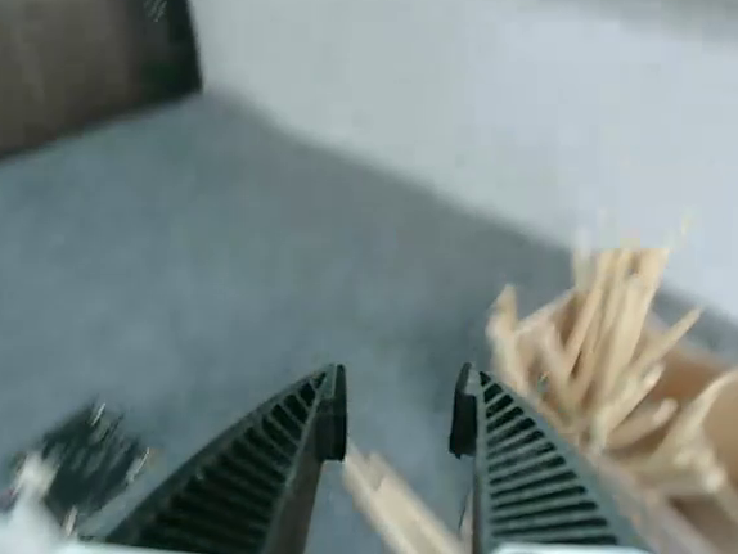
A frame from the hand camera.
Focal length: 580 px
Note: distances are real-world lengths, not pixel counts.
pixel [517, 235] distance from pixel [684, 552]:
0.377 m
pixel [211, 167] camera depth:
0.610 m
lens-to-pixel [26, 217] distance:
0.542 m
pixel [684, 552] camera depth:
0.175 m
